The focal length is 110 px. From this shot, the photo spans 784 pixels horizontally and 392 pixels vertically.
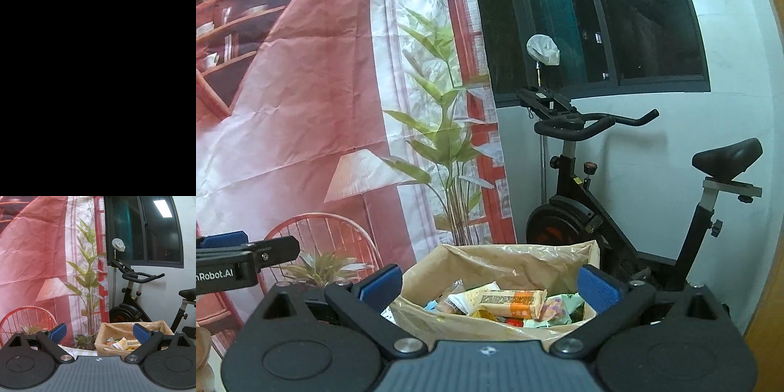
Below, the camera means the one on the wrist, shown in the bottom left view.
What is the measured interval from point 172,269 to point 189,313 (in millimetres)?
574

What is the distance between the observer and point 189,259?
0.905 metres

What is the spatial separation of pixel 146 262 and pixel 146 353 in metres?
1.623

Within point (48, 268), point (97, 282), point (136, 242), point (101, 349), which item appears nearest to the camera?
point (101, 349)

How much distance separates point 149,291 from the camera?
1.360m

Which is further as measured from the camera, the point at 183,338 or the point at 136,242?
the point at 136,242

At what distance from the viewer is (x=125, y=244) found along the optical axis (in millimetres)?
1740

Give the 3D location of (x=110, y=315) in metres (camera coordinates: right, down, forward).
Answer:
(0.163, 0.273, 1.423)

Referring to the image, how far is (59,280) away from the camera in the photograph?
69.0 centimetres

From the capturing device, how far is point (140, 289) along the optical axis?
146.7 cm

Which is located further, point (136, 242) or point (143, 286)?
point (136, 242)

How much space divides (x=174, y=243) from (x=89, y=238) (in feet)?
3.728

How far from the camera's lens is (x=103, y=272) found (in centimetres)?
96.1

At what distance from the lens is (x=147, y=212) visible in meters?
1.282

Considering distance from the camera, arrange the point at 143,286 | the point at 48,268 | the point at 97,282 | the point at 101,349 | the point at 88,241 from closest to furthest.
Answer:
the point at 101,349, the point at 48,268, the point at 88,241, the point at 97,282, the point at 143,286

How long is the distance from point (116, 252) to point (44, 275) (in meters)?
1.437

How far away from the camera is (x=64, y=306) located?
0.737m

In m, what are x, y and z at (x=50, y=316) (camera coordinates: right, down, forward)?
(-0.306, 0.141, 0.670)

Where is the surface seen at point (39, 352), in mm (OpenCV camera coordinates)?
(-39, 38, 59)

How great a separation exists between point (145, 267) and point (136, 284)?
0.278 meters

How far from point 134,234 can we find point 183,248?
0.890 metres

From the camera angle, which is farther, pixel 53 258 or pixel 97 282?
pixel 97 282

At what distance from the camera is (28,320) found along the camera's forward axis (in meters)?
0.564
